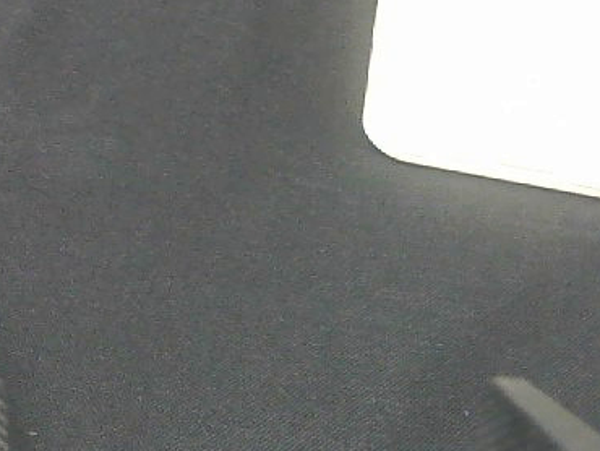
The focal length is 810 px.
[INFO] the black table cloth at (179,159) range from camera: 470 millimeters
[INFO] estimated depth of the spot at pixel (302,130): 495 millimeters
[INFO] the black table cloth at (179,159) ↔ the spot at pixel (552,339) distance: 225 millimeters
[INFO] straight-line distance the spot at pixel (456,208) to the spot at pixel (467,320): 74 millimeters
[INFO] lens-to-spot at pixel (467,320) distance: 423 millimeters
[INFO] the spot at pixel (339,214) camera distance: 457 millimeters
